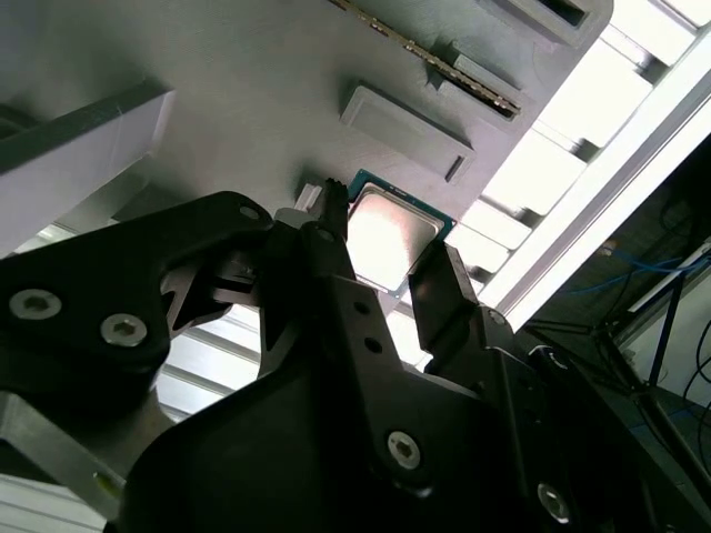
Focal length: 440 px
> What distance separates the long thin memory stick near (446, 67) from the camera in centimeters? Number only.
15.7
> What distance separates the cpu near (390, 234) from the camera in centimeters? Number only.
15.6
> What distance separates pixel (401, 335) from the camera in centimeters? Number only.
26.7
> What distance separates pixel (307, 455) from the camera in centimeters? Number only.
6.6
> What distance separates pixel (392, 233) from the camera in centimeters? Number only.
15.5
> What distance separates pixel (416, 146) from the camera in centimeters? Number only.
18.8
